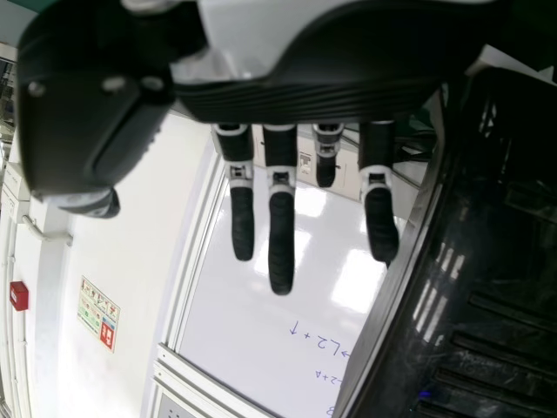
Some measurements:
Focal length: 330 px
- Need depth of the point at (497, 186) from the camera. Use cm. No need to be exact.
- 6cm
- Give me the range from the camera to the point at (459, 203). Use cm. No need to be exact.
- 7cm
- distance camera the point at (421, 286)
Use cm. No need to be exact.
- 7cm
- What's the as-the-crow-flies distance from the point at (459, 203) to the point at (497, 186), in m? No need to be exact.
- 0.01m
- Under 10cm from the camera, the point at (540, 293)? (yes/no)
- Yes
